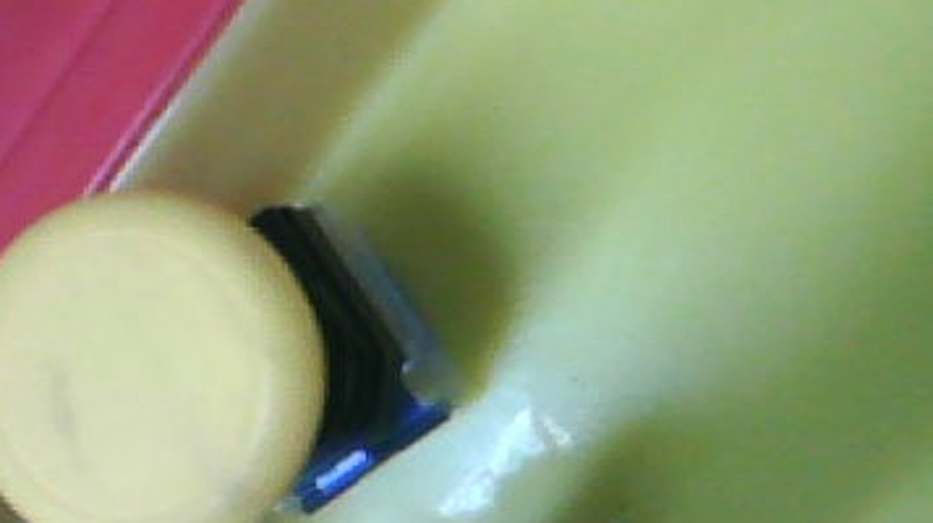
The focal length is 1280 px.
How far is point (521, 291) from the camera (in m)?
0.196
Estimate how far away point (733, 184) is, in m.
0.189
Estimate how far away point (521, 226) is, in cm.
19.5
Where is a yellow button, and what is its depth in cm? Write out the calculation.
Location: (145, 367)
Opposite edges: (12, 506), (271, 247)
Span in the image = sqrt((271 - 12)^2 + (506 - 247)^2) = 366 px
Real span: about 3.8 cm
Depth = focal length * real span / span in the image = 1280 * 3.8 / 366 = 13.3 cm
